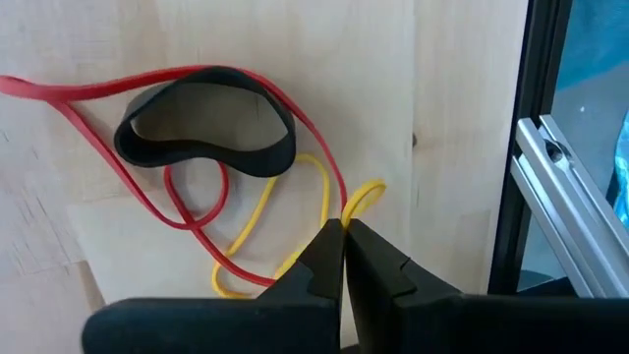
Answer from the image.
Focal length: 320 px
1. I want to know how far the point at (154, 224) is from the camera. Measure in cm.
Approx. 11.8 centimeters.
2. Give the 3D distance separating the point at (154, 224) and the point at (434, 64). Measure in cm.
Approx. 12.4 centimeters.
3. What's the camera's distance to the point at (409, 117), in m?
Approx. 0.131 meters.
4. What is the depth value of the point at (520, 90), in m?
Approx. 0.142 meters.
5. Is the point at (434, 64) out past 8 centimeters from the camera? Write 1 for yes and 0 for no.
1
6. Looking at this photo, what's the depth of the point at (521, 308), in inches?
Approx. 1.4 inches.
